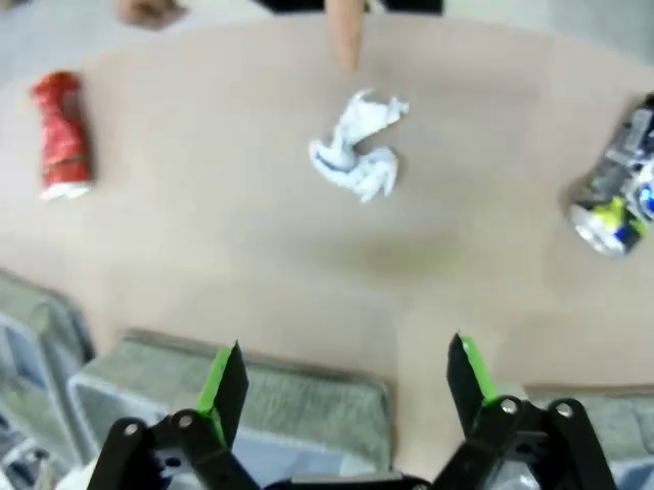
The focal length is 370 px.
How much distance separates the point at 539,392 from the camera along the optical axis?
252 mm

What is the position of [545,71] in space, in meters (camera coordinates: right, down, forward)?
(0.149, -0.124, 0.202)

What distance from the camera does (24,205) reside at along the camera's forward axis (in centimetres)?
37.1

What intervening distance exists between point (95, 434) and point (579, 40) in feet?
1.786

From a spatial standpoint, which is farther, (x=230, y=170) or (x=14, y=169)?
(x=14, y=169)

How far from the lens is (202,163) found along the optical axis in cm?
28.7

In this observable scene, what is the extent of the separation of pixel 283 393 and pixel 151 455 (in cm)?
19.2

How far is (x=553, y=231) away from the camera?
22.8 cm

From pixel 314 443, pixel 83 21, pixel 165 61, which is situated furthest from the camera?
pixel 83 21

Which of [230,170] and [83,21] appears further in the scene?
[83,21]

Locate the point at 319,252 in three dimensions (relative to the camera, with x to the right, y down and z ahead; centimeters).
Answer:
(-0.4, -0.2, 27.8)

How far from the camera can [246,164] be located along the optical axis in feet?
0.908

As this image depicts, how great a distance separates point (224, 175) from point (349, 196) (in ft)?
0.333

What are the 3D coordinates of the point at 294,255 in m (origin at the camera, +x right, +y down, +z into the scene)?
(-0.023, 0.001, 0.284)

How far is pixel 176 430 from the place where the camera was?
0.302 ft

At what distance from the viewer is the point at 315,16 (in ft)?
0.770

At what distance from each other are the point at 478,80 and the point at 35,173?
474 millimetres

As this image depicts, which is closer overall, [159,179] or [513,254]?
[513,254]

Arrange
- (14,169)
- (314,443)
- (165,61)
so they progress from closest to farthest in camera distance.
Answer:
(314,443), (165,61), (14,169)

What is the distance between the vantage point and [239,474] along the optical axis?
0.077 meters

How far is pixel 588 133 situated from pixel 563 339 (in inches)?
6.07

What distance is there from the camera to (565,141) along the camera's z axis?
0.690 ft

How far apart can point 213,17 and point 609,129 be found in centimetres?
128.6
